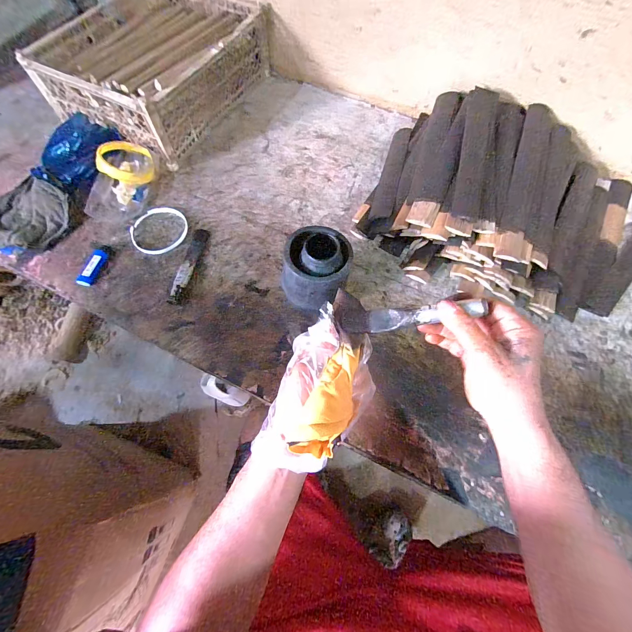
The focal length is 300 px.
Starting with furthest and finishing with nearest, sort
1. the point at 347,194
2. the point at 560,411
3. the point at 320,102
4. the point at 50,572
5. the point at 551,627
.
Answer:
1. the point at 320,102
2. the point at 347,194
3. the point at 560,411
4. the point at 50,572
5. the point at 551,627

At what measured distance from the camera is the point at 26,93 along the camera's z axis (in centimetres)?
75.2

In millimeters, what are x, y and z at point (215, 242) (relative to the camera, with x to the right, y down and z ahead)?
(-187, -138, 563)

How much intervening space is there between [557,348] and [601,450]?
0.157 meters

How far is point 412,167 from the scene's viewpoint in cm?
58.6

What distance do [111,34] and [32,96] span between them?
0.988 feet

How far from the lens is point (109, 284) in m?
0.517

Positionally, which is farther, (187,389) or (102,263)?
(187,389)

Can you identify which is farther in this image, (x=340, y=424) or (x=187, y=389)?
(x=187, y=389)

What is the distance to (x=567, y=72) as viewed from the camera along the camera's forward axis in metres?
0.557

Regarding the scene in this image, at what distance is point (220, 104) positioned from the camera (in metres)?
0.674

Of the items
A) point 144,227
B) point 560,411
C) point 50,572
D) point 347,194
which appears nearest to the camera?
point 50,572

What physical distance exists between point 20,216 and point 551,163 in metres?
0.986

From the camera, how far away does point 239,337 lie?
495 mm

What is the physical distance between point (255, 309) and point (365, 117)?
56.3 cm

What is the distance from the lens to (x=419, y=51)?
62.8 centimetres

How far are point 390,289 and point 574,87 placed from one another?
0.520 metres

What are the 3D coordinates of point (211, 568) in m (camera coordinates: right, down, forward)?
(-0.095, 0.232, 0.277)

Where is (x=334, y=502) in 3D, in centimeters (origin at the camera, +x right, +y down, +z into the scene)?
(5.1, 52.2, 84.8)

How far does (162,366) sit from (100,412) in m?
0.230

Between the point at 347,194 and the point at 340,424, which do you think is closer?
the point at 340,424

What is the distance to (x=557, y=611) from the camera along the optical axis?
0.260 meters

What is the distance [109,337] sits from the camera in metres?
1.034
